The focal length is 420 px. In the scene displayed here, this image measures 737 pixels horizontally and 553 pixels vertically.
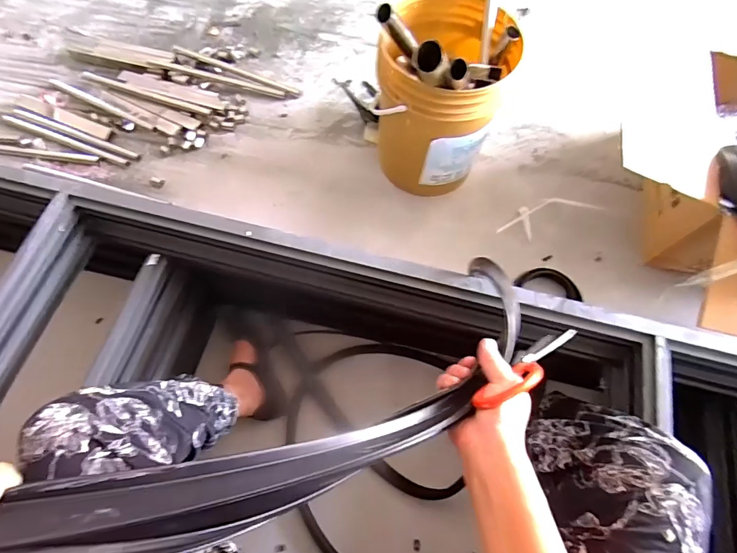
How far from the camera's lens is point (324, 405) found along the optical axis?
94.0cm

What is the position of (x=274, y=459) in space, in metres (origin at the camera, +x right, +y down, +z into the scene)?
(-0.072, 0.140, 0.314)

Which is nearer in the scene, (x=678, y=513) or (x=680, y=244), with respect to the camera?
(x=678, y=513)

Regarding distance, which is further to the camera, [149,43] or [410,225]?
[149,43]

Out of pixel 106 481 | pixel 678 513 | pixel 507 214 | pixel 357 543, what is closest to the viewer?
pixel 106 481

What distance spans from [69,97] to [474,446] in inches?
59.38

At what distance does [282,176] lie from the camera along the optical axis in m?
1.207

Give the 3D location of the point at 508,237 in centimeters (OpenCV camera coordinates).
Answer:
(36.3, -9.9, 108.9)

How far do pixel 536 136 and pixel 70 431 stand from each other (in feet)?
4.311

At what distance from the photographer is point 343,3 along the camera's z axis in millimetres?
1479

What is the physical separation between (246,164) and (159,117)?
0.295 metres

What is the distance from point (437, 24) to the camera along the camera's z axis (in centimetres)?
99.5

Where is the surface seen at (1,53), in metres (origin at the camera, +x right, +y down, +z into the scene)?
(-1.164, -0.706, 1.346)

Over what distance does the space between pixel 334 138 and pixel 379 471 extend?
0.917 meters

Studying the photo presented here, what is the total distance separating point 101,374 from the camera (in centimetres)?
64.5

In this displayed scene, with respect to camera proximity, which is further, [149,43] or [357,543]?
[149,43]

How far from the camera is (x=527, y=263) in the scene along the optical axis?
1074 mm

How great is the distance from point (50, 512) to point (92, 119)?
51.72 inches

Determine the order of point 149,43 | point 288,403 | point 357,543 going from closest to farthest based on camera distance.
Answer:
point 357,543
point 288,403
point 149,43

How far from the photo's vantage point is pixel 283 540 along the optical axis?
0.806m

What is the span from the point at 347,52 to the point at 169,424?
1.267 m

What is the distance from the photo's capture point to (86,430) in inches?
16.41

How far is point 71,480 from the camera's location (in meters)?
0.236
